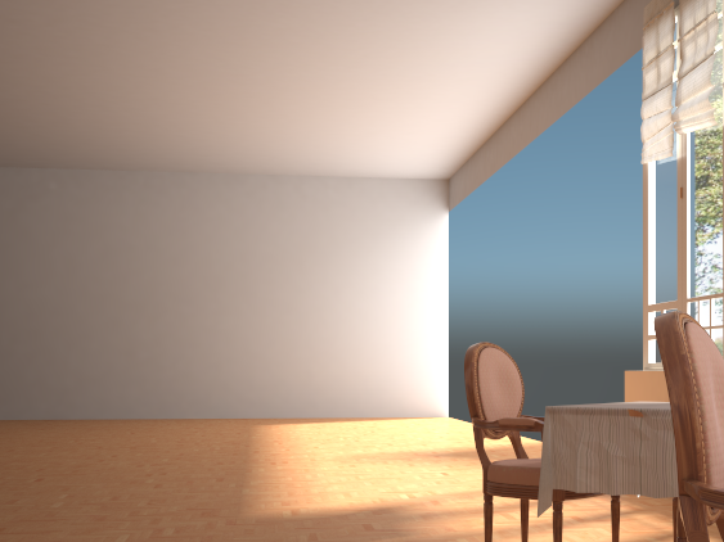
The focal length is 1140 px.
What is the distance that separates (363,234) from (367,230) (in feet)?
0.30

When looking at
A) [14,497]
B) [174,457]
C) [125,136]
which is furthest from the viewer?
[125,136]

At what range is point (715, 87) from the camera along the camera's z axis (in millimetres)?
7555

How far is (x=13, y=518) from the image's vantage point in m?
6.29

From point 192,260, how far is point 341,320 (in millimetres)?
2599

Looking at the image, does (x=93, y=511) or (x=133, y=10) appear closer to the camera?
(x=93, y=511)

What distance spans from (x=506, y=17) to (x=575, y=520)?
5.77m

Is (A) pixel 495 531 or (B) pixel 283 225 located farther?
(B) pixel 283 225

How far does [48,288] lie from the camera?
18595 mm

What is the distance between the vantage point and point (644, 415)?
3893 millimetres

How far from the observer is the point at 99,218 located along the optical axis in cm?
1876

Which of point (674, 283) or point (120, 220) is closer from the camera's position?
point (674, 283)

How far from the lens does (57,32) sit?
11.3 meters

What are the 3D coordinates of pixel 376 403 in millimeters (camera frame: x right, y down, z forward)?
(234, 2210, 18870)

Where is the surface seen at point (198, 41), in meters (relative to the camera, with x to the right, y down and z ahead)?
(-1.57, -2.22, 11.45)

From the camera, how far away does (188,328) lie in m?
18.7

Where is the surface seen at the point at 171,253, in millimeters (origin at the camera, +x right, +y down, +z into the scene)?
(-3062, -265, 18797)

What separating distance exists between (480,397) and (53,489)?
4128 mm

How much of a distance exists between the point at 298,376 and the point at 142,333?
260 centimetres

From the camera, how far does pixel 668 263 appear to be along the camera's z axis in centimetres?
837

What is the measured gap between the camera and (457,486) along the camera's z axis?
780cm

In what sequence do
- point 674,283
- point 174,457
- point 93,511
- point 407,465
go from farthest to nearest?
point 174,457, point 407,465, point 674,283, point 93,511

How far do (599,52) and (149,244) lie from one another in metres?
10.1
